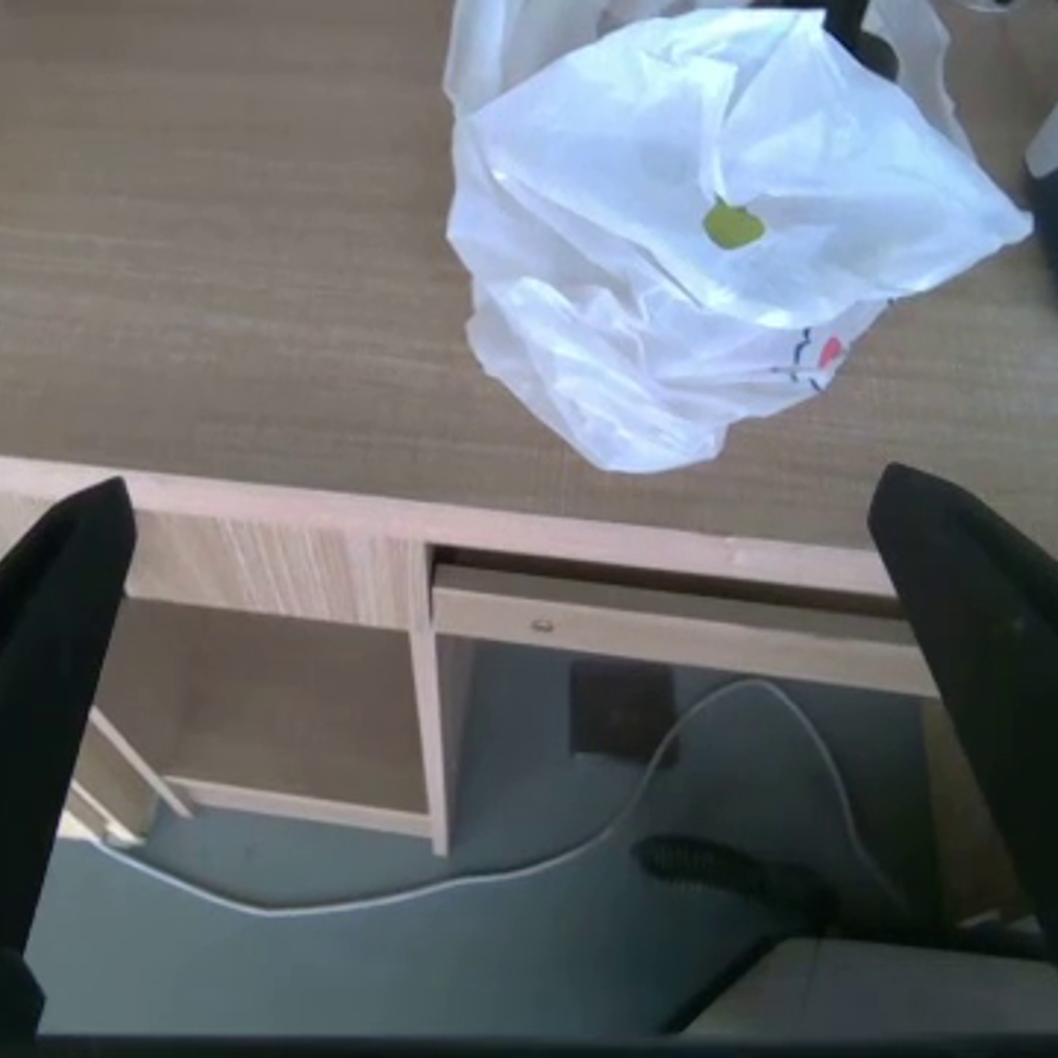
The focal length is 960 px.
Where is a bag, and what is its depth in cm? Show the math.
Pixel: (718, 192)
Opposite edges: (451, 236), (1024, 236)
Apparent span = 1024 - 451 = 573 px
Actual span: about 19.0 cm
Depth = focal length * actual span / apparent span = 960 * 19.0 / 573 = 31.8 cm
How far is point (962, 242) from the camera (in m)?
0.294
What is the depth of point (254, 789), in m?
0.892
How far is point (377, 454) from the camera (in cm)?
37.0
